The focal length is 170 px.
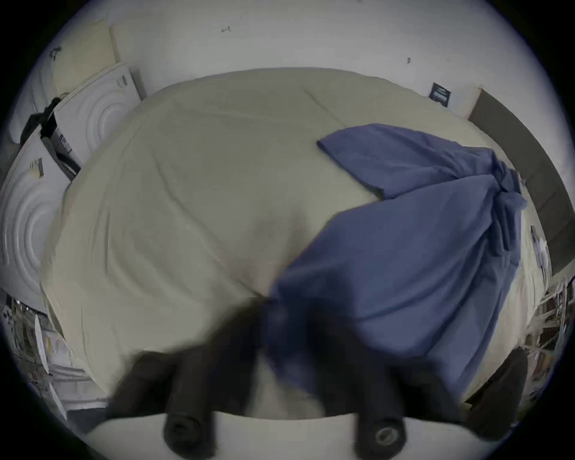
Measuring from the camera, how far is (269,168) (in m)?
0.171

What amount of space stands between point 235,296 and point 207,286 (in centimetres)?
2.4

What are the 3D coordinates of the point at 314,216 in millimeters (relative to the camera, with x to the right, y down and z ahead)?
(22, -12, 144)

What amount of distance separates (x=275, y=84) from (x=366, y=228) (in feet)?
1.484

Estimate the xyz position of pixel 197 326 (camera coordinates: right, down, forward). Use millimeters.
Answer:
(-69, 73, 104)

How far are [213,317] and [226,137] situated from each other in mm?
220

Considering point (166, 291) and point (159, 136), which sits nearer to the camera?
point (166, 291)

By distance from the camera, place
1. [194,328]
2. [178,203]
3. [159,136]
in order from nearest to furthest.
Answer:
[194,328]
[178,203]
[159,136]

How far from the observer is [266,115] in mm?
232

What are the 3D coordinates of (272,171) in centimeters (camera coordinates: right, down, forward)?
(-1.6, -6.1, 16.8)

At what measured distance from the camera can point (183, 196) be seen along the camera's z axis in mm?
158

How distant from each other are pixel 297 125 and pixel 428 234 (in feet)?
0.709

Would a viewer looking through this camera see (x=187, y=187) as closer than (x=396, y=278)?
No

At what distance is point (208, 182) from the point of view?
0.539 ft

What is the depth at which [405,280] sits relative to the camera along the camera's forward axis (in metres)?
0.117

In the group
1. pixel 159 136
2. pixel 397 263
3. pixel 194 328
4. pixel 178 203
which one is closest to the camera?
pixel 194 328

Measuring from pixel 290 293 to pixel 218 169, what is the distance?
0.490 feet

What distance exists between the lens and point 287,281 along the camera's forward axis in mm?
119

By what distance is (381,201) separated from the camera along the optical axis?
0.147m

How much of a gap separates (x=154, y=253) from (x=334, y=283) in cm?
16.2

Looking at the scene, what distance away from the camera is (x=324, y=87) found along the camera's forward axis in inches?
13.27

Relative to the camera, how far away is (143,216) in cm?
14.8
